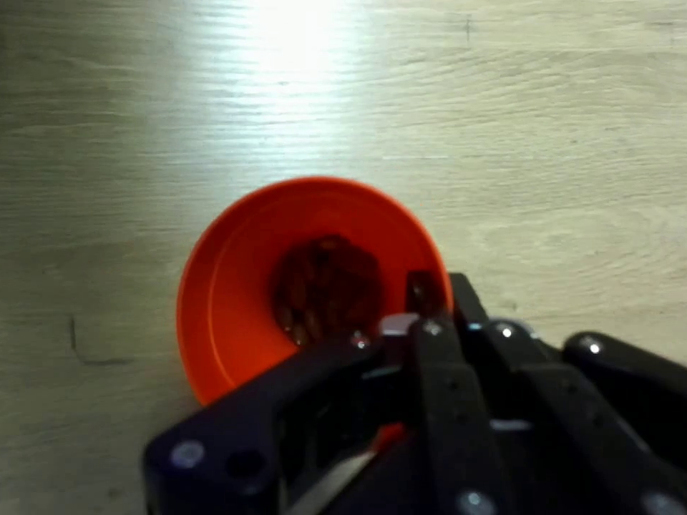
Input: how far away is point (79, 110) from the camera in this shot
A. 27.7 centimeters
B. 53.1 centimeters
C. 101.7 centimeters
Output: A
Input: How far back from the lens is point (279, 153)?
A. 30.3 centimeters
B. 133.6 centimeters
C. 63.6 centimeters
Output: A
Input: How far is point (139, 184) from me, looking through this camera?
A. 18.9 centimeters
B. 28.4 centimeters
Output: B
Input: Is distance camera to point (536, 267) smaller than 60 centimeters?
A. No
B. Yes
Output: B
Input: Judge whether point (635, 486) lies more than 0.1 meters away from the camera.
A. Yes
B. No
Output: B
